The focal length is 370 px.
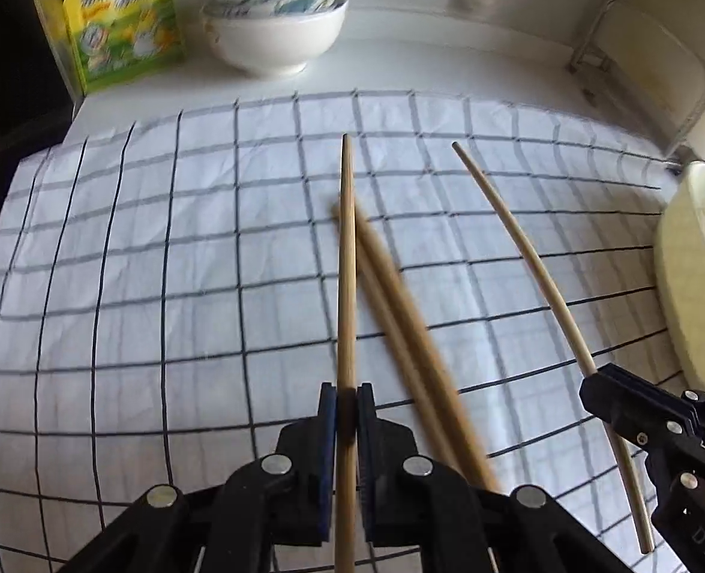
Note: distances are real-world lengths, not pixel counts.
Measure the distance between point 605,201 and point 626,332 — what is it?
0.445ft

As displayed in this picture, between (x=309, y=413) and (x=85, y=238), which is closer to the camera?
(x=309, y=413)

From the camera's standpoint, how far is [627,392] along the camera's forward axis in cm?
11.0

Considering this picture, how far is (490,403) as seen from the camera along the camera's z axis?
0.189 m

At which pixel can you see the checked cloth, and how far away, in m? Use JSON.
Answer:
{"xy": [137, 290], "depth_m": 0.198}

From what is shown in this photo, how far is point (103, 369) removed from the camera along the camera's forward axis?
17.3cm

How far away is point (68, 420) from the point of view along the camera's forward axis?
15.5cm

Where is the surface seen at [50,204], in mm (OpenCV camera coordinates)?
(-243, -70, 218)

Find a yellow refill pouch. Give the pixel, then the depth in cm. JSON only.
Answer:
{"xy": [125, 26], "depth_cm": 26.0}

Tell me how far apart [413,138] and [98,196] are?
251 mm

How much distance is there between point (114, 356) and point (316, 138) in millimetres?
206

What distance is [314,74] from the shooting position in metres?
0.325

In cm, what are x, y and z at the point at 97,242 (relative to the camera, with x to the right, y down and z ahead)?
(-17.7, -3.3, 21.0)

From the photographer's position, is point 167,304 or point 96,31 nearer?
point 167,304

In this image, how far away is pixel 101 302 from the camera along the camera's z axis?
0.192m

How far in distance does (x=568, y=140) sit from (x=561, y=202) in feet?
0.267

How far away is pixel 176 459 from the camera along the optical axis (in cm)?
15.8

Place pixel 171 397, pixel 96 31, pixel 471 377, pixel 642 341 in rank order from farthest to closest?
1. pixel 96 31
2. pixel 642 341
3. pixel 471 377
4. pixel 171 397

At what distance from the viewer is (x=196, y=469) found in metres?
0.157
